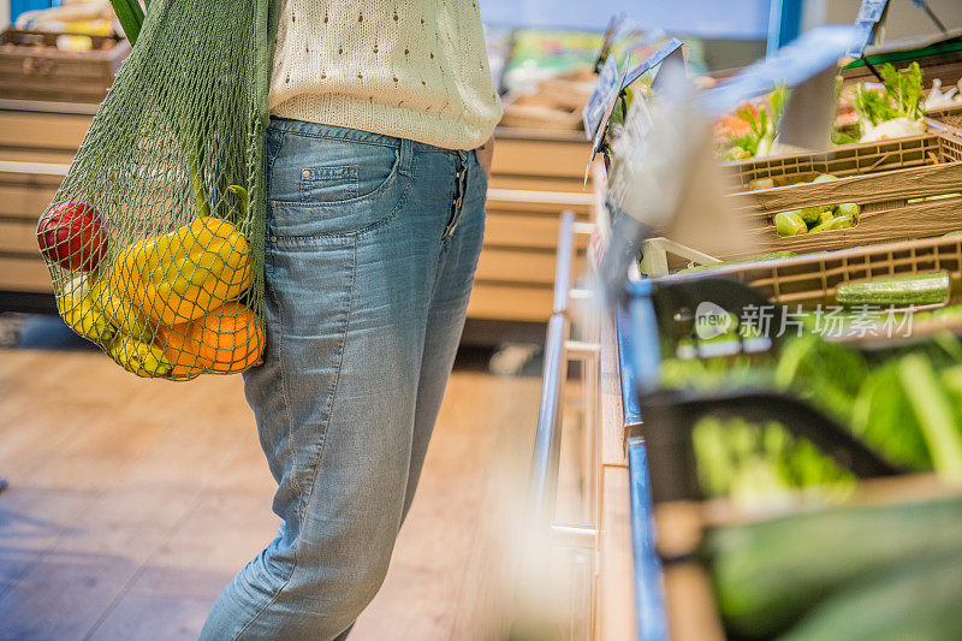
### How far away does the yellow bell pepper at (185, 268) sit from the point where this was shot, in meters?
1.057 m.

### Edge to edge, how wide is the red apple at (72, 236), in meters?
0.063 m.

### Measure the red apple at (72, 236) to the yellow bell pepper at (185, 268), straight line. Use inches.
4.2 in.

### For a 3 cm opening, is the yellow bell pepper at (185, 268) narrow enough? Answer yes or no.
No.

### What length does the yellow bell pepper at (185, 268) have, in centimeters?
11.9 cm.

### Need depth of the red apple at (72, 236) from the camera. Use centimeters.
107.1 cm.

